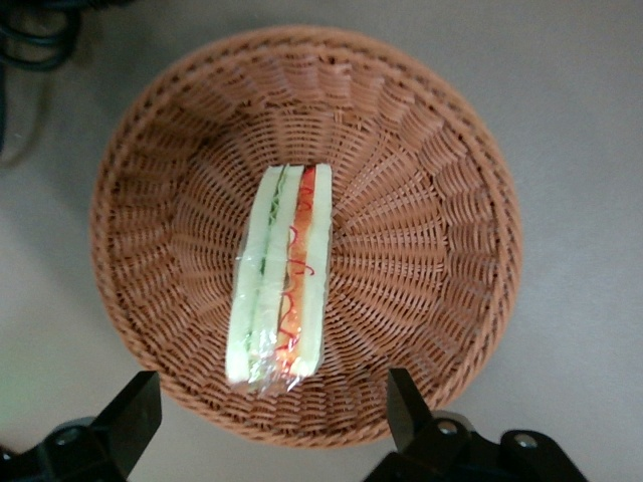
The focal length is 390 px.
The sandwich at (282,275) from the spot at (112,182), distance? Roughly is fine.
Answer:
14 cm.
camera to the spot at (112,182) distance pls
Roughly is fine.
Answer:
26 cm.
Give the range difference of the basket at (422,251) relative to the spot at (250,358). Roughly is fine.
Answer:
9 cm.
